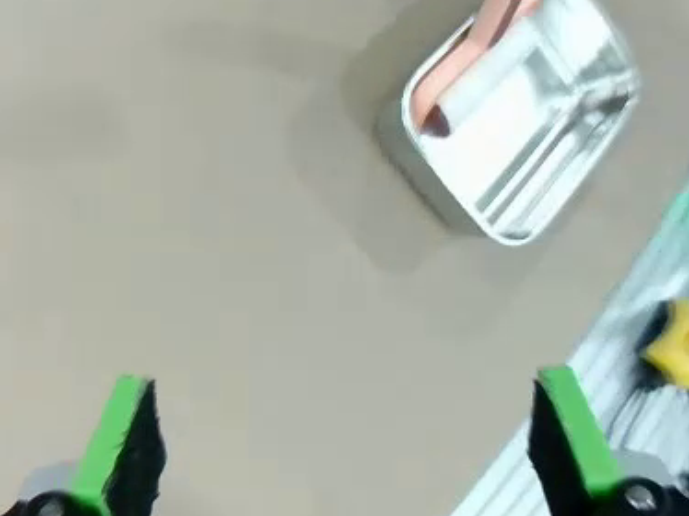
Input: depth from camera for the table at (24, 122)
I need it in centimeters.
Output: 33.8 centimeters.
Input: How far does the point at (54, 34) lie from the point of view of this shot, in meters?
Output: 0.342 meters.
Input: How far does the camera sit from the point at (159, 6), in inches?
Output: 14.4 inches.
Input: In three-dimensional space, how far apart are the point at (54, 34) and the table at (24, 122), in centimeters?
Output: 5.4 centimeters.
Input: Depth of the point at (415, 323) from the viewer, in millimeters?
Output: 438 millimeters.
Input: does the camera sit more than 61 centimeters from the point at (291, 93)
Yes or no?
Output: No.
